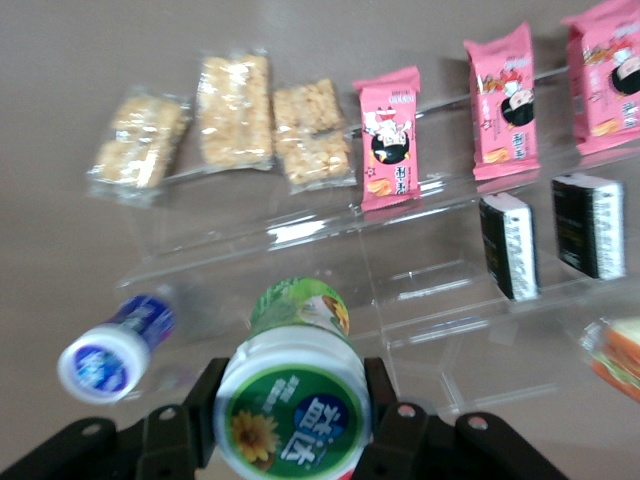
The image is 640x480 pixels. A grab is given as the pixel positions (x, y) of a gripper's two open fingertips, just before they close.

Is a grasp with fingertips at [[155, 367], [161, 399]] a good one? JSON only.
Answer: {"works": false, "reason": "slips"}

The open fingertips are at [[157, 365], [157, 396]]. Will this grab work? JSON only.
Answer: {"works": false, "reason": "slips"}

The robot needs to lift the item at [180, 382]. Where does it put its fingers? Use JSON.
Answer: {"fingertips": [[172, 367], [172, 397]]}

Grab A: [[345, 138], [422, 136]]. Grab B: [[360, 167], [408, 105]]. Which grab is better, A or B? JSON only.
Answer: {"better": "A", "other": "too_narrow"}

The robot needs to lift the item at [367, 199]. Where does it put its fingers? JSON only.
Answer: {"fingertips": [[350, 150], [420, 143]]}

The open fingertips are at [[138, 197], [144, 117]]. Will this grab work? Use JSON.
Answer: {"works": false, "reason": "too_narrow"}

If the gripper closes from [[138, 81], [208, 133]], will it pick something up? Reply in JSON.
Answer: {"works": false, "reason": "slips"}

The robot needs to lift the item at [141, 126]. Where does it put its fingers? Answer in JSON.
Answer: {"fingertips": [[102, 145], [179, 170]]}

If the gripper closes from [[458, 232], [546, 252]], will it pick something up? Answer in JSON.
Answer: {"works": false, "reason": "off_balance"}

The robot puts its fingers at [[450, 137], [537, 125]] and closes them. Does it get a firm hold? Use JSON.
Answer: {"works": true}

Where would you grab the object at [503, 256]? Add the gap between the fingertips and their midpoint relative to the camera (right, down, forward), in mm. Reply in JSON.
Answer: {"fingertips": [[459, 205], [543, 204]], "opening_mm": 67, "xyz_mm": [141, -28, 305]}

